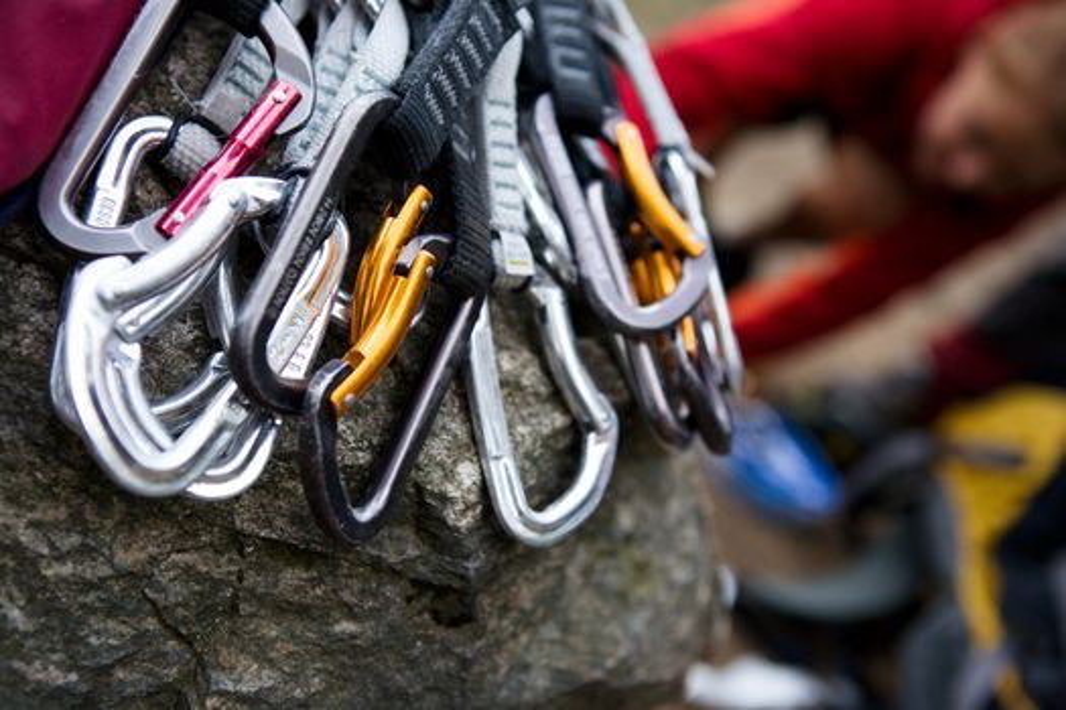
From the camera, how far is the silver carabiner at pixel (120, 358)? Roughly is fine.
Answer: approx. 43 cm
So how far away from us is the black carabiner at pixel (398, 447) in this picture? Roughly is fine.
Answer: approx. 49 cm
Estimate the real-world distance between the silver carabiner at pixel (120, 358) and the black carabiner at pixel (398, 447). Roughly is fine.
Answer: approx. 10 cm
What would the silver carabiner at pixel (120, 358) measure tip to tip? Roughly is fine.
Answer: approx. 9 cm
